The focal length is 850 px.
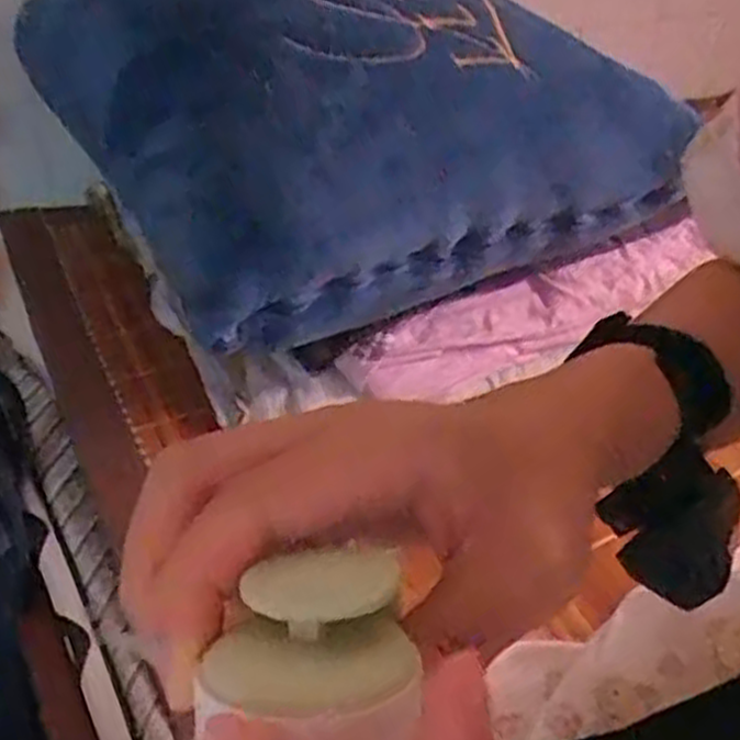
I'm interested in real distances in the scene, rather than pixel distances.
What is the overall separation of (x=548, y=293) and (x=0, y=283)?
0.518 metres

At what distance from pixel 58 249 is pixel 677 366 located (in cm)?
68.9

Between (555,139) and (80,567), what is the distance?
0.462 metres

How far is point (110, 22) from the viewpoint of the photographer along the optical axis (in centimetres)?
78.7

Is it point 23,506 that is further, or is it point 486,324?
point 486,324

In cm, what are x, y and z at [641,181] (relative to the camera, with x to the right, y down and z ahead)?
(21.4, -14.8, 67.0)

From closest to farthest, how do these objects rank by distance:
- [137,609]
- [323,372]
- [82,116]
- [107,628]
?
[137,609] < [107,628] < [323,372] < [82,116]

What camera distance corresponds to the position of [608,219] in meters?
0.686

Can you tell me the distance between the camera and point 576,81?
2.194ft

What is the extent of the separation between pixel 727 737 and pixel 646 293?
47.1 centimetres

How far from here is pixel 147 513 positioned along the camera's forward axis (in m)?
0.186

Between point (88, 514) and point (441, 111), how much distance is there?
1.280 ft

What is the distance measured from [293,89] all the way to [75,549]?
0.352 metres

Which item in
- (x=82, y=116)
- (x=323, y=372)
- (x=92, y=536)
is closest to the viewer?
(x=92, y=536)

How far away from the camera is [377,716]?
15.2 cm

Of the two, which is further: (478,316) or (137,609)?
(478,316)

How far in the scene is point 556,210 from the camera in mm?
643

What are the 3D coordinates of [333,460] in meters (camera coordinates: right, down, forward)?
(-0.008, 0.020, 0.189)

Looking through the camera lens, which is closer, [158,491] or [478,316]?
[158,491]

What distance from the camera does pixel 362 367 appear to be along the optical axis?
0.680 m

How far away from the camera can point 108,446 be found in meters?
0.694

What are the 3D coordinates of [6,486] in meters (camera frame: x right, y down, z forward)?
(-0.265, 0.085, 0.622)

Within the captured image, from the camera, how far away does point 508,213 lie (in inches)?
24.51
